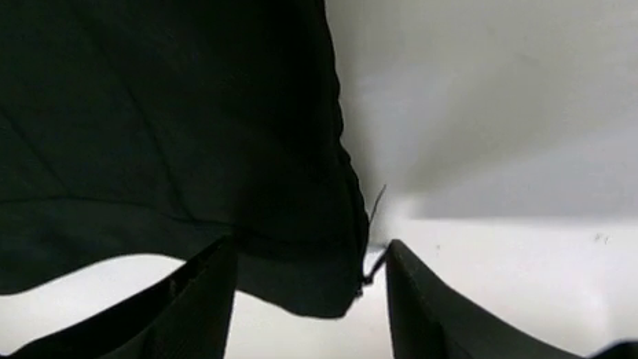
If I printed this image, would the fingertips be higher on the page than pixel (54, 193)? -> no
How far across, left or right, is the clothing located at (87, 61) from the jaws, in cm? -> left: 5.0
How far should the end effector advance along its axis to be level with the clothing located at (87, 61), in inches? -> 0.7
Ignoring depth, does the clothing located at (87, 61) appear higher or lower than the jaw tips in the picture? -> higher
